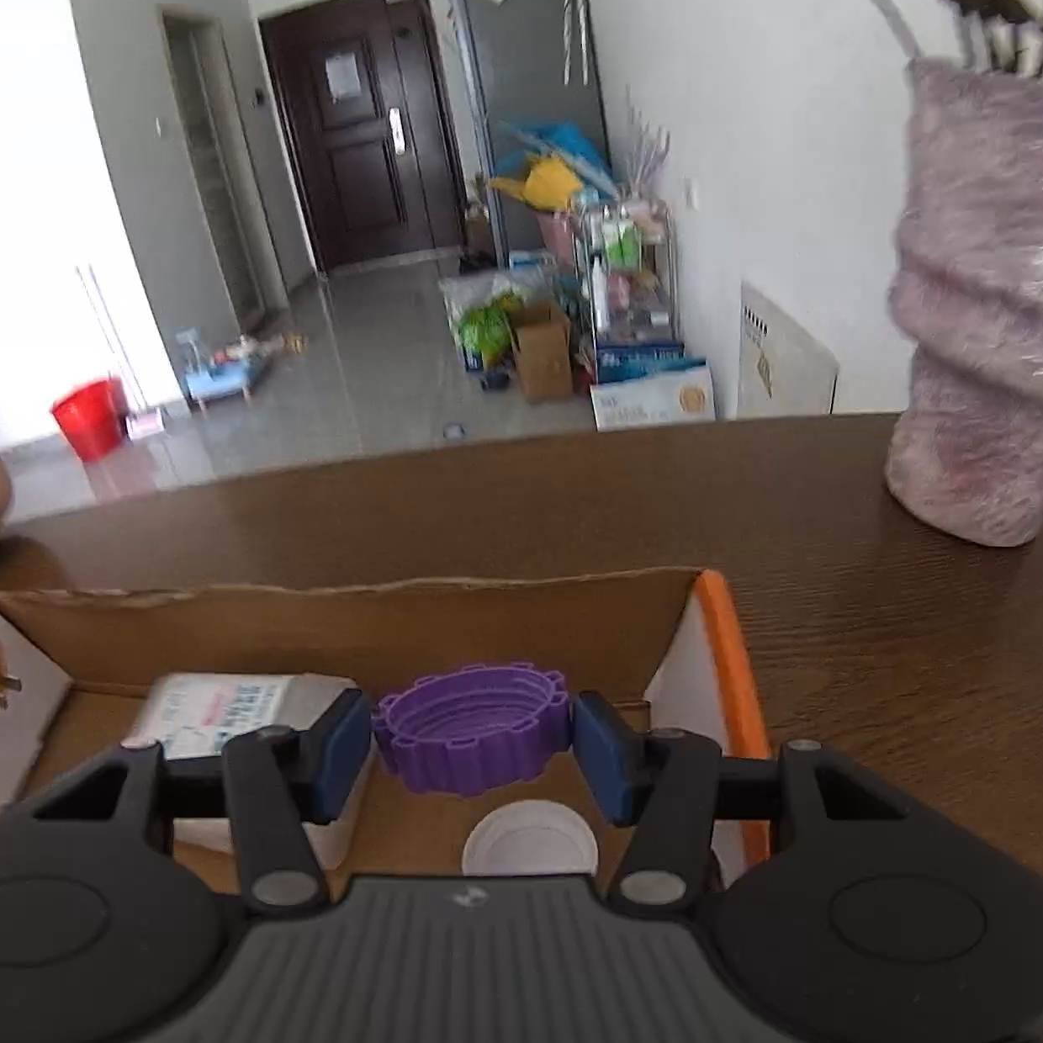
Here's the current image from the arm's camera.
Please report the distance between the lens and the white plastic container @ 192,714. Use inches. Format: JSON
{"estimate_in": 7.8}
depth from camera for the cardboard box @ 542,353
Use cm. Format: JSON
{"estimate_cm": 191.0}
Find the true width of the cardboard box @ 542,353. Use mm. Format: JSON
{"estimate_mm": 180}
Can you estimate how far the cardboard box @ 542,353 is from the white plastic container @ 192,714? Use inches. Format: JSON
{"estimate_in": 73.9}
